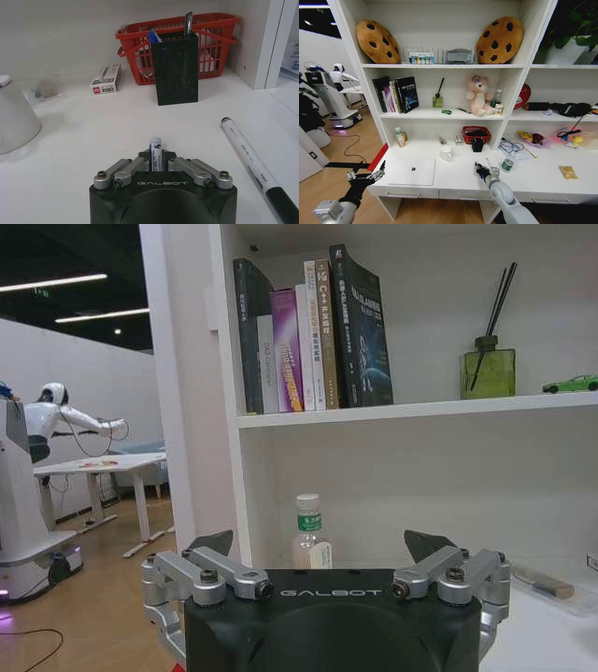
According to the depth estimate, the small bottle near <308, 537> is 61.0 centimeters from the camera.
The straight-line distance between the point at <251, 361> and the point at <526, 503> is 62.2 centimeters.
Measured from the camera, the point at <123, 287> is 591.5 centimeters away.
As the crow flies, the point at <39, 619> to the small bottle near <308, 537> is 233.3 centimeters.
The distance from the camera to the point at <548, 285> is 69.9 centimeters.
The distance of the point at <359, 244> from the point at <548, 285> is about 36.9 centimeters.
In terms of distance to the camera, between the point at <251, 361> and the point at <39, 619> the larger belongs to the point at <39, 619>.
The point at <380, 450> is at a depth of 78.7 centimeters.
